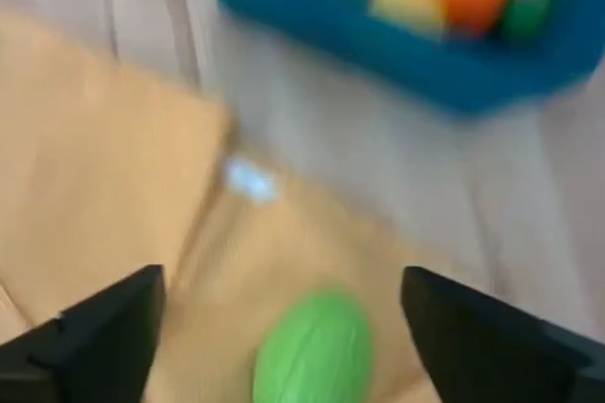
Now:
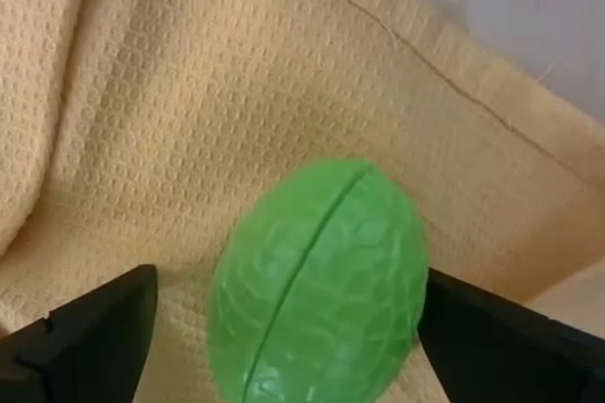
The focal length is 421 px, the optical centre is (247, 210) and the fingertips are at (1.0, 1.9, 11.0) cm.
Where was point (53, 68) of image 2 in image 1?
[181, 248]
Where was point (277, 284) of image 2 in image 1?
[294, 349]
